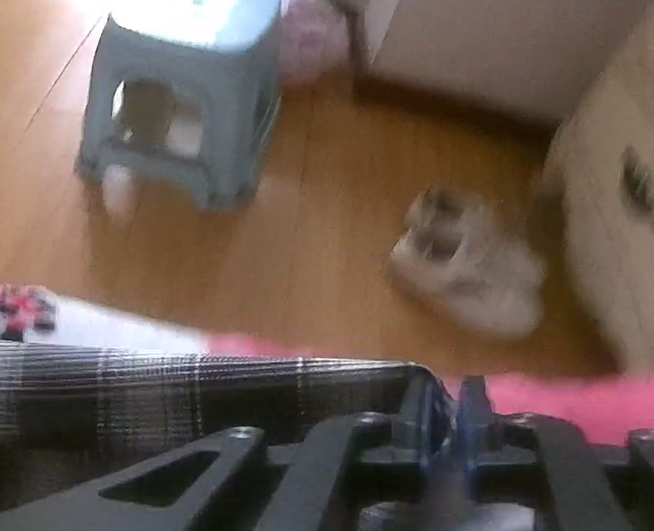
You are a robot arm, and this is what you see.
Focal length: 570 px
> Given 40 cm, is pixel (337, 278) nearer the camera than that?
No.
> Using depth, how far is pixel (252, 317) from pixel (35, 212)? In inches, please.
15.7 in.
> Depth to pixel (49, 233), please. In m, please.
0.823 m.
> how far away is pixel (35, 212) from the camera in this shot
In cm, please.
83.9 cm.
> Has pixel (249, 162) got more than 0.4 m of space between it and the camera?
Yes.
